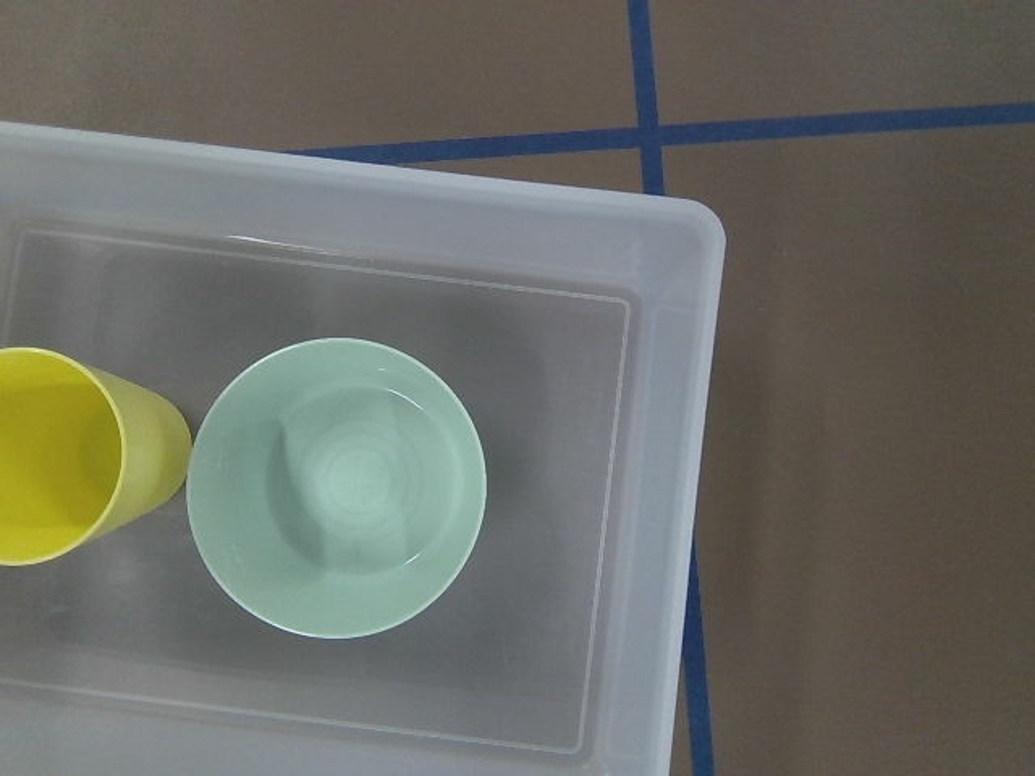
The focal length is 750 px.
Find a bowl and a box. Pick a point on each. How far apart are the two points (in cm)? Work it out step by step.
Bowl: pixel (337, 487), depth ≈ 34.6 cm
Box: pixel (688, 487), depth ≈ 25.0 cm
Difference across the image ≈ 14.0 cm
Depth difference = 34.6 − 25.0 = 9.6 cm
Straight-line distance = √(difference across the image² + depth difference²) = √(14.0² + 9.6²) = 17.0 cm
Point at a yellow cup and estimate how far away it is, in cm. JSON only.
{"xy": [65, 458], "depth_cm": 32.9}
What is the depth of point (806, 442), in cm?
34.8
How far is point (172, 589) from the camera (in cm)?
34.5
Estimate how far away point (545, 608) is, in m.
0.343
